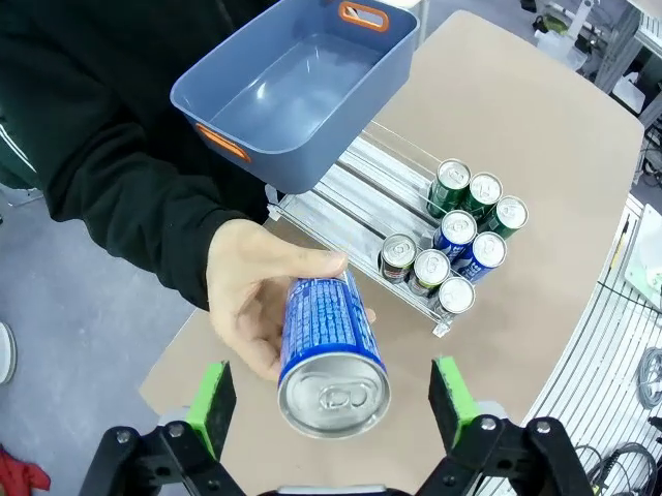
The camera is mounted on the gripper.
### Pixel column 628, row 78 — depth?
about 4.6 feet

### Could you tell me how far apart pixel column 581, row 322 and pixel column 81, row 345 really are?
about 6.7 feet

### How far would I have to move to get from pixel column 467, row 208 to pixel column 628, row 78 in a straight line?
about 6.1 feet

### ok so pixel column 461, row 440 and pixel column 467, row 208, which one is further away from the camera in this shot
pixel column 467, row 208

